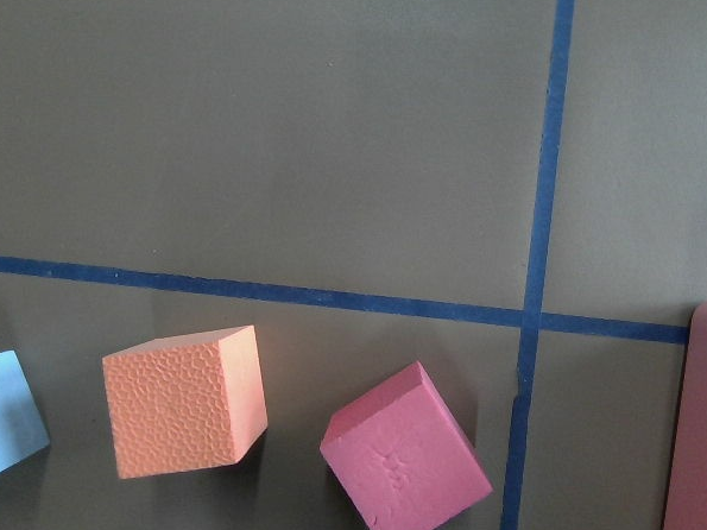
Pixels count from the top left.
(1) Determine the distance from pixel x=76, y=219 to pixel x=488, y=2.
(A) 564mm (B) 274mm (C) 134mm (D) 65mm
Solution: B
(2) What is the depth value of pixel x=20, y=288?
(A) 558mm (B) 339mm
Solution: B
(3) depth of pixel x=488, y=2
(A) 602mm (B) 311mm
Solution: B
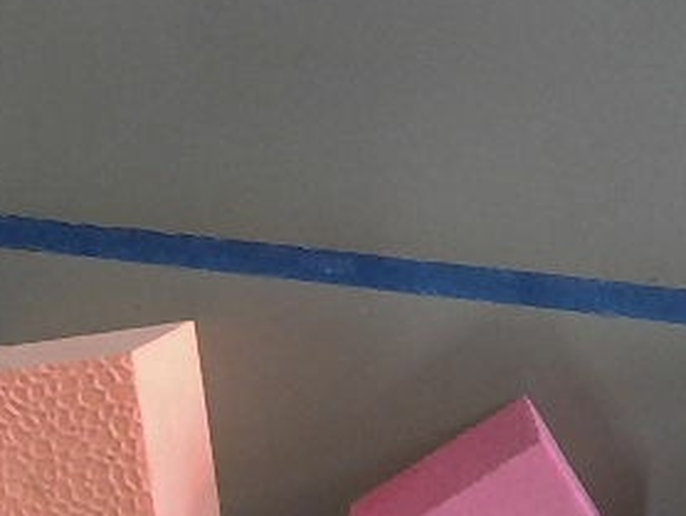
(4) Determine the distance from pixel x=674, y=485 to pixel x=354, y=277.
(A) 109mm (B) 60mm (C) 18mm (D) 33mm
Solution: A
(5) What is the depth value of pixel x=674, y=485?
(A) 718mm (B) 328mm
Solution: B
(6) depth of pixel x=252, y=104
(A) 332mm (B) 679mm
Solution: A
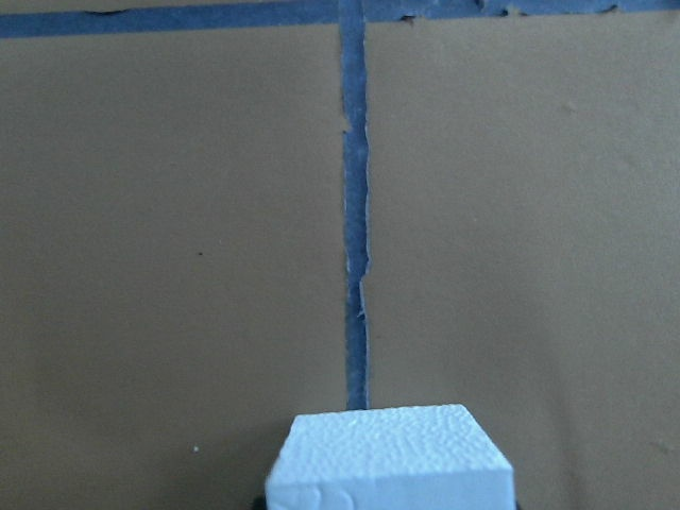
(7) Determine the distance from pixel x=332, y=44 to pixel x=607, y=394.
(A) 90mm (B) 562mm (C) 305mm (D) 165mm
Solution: D
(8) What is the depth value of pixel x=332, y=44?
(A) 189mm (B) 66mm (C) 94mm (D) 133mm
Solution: A
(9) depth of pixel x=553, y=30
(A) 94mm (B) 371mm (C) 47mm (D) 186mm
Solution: D
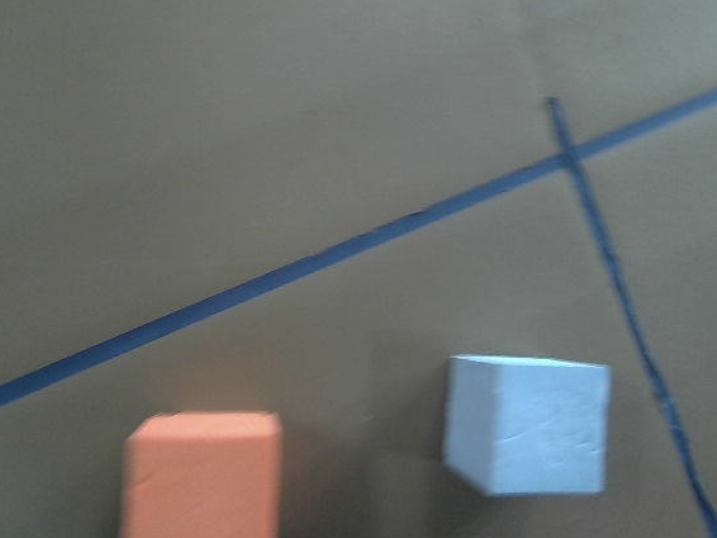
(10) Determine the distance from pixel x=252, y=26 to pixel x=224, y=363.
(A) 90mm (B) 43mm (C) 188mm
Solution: C
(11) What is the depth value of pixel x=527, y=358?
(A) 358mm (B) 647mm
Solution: A
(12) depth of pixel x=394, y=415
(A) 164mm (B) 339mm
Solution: B
